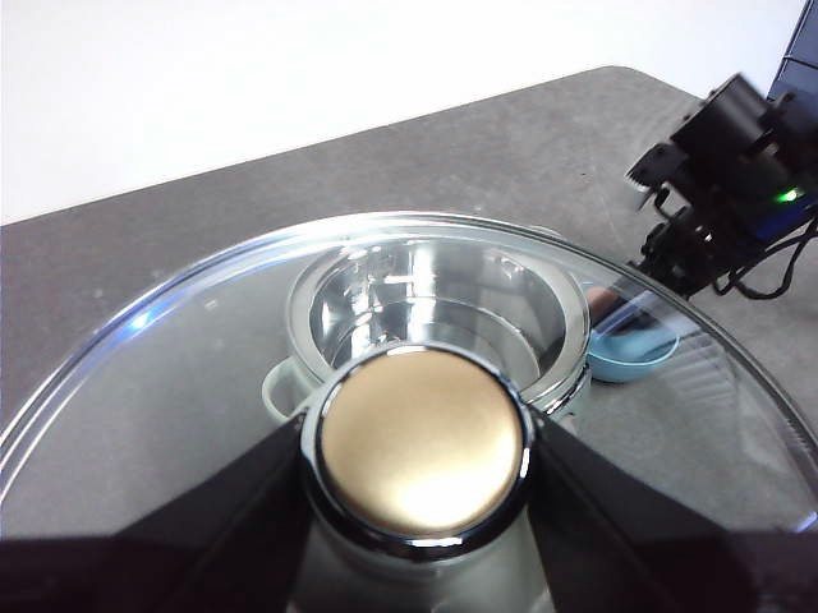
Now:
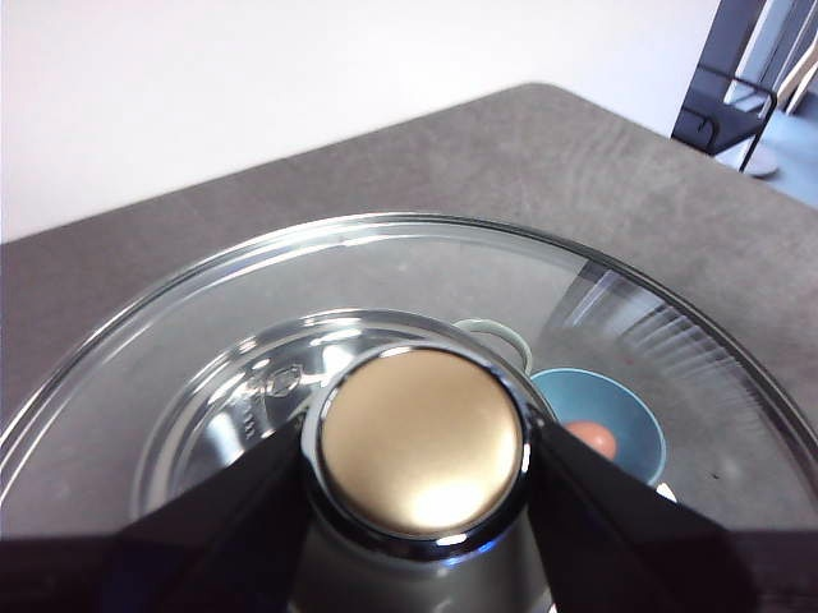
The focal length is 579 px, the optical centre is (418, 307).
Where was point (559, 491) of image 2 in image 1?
on the gripper
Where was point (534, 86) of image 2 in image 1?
[612, 69]
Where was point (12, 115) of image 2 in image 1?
[183, 79]
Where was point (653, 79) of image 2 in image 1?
[735, 68]
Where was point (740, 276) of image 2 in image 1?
hidden
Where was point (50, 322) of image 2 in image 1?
[206, 237]
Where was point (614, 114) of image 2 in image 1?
[686, 93]
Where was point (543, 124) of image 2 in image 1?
[617, 101]
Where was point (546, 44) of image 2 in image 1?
[624, 30]
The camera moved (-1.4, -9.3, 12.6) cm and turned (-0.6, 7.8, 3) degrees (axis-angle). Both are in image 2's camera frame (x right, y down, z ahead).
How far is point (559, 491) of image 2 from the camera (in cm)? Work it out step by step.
In image 1: it moves with the camera, so can't triangulate
Depth ≈ 9.9 cm
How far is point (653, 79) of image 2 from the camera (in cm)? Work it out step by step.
In image 1: (735, 68)
Lens distortion: small
Without the rotation = (735, 68) rotated by (0.6, -7.8, -3) degrees = (628, 62)
Disparity in x = 628 - 653 = -25 px
Pixels from centre = 628 - 418 = 210 px
Depth = (focal length × move right - pixels from centre × move ahead) / disparity = (579 × (-1.4) - 210 × 12.6) / (-25) = (-810.6 - 2646) / (-25) = -3456.6 / (-25) = 138.3 cm
